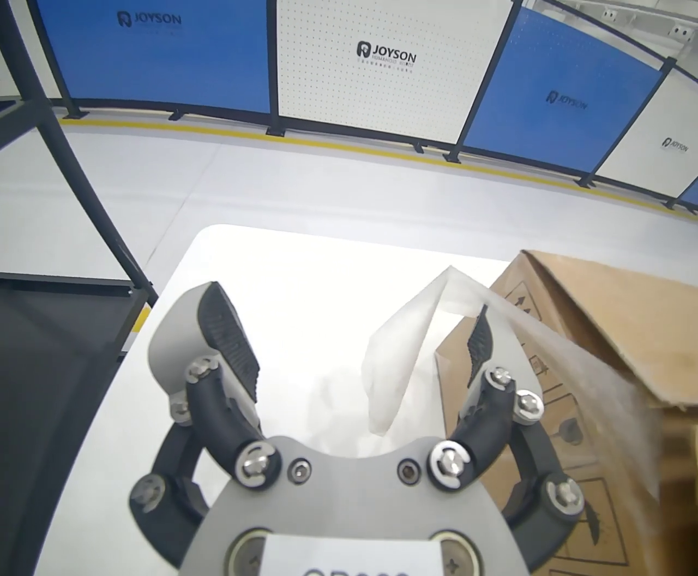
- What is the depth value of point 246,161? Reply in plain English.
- From the lens, point 246,161 is about 5.6 ft away.
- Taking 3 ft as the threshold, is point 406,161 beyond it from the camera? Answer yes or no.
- yes
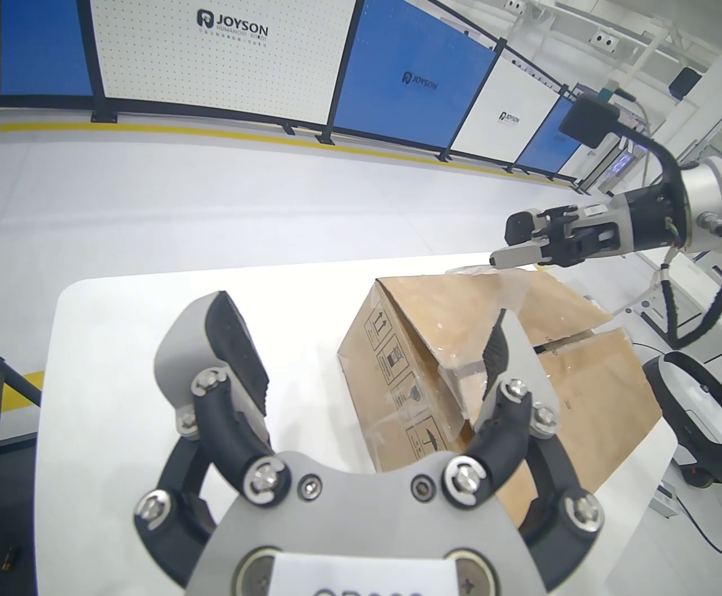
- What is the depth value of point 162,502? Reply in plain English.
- From the lens, point 162,502 is about 0.2 ft away.
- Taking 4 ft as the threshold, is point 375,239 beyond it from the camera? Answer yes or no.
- yes
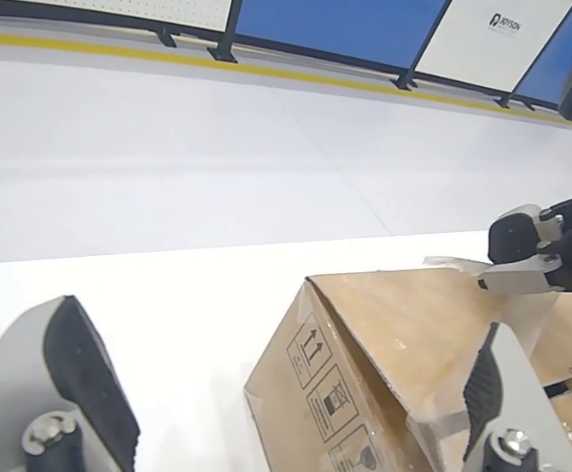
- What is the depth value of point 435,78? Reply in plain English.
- From the lens, point 435,78 is about 11.4 ft away.
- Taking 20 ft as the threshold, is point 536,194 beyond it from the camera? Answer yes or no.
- no
